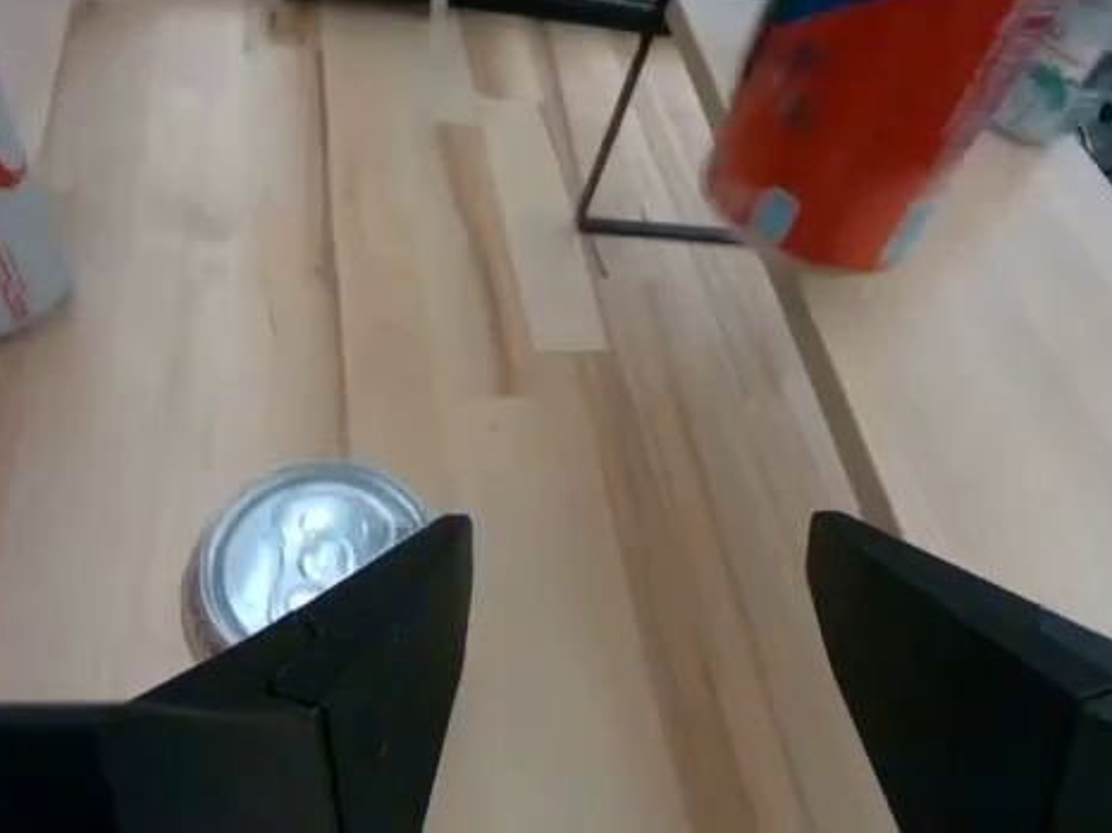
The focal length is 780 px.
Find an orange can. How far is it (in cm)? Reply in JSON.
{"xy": [886, 58], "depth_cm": 17.5}
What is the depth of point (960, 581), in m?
0.082
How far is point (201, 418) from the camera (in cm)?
32.4
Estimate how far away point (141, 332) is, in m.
0.338
